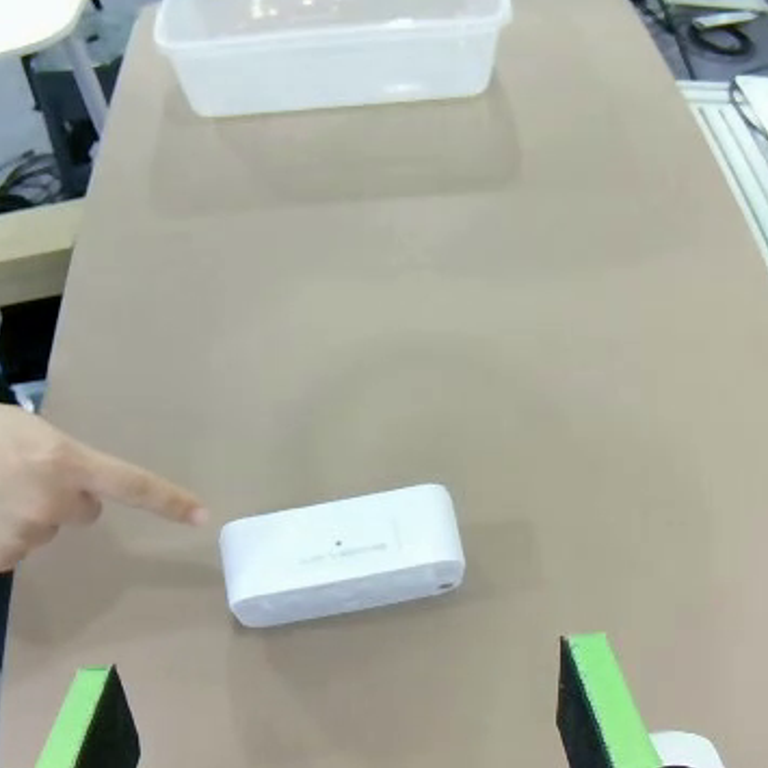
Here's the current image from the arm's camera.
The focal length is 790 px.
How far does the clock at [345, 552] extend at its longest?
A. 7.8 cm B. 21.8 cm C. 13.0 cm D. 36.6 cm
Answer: C.
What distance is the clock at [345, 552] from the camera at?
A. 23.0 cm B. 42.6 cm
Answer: B.
